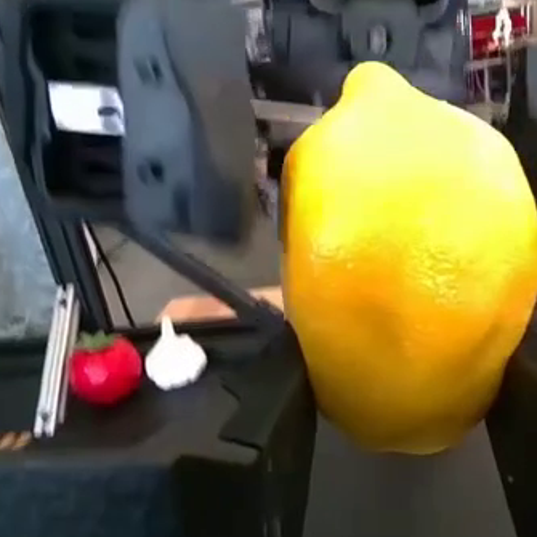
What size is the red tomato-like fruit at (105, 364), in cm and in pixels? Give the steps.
Actual size ≈ 6.8 cm
Endpoints: (105, 335), (105, 404)
Size in the image = 404 - 335 = 69 px
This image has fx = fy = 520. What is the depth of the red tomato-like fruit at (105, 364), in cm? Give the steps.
Distance from the camera = focal length · actual size / size in the image = 520 · 6.8 / 69 = 51.2 cm
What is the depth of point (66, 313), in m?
0.536
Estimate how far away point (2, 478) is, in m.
0.036
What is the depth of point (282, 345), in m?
0.096
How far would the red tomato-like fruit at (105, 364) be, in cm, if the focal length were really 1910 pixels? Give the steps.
Distance from the camera = focal length · actual size / size in the image = 1910 · 6.8 / 69 = 188.2 cm
